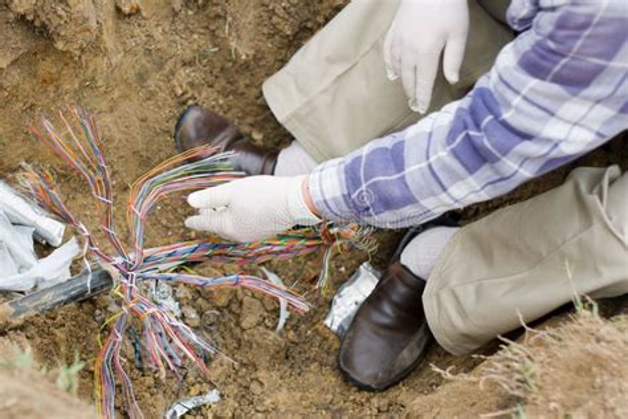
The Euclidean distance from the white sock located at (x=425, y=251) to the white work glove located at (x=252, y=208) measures 1.1 feet.
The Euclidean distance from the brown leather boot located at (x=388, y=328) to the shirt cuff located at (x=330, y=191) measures 1.1 feet.
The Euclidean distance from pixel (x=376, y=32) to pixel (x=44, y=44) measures 1.6 feet.
